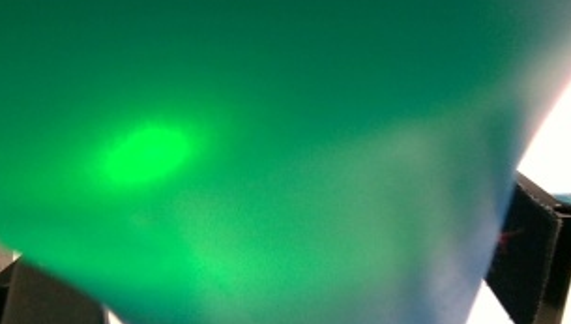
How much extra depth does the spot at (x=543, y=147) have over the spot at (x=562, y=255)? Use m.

0.099 meters

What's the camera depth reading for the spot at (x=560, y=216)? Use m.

0.078 meters

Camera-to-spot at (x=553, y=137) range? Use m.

0.180 meters

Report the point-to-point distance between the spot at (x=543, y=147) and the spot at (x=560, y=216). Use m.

0.119 meters

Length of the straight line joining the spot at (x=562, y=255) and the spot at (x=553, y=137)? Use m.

0.124 meters

